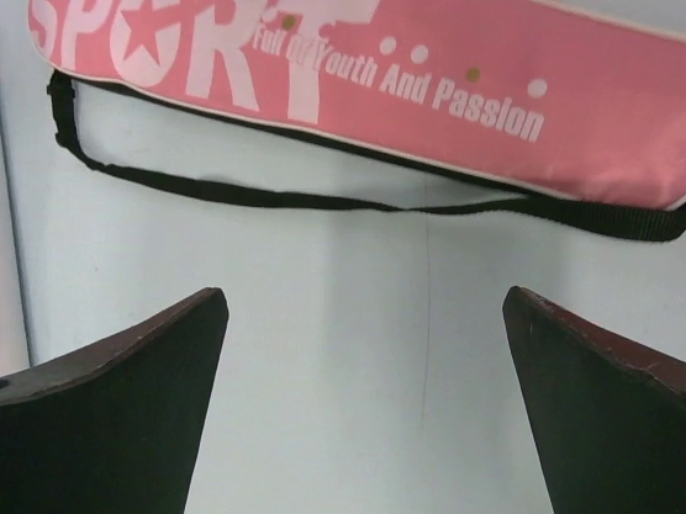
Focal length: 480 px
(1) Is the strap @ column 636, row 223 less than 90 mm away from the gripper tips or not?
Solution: no
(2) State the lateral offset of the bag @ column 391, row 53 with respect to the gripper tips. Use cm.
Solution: right 1.9 cm
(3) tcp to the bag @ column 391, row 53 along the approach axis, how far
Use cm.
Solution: 21.9 cm
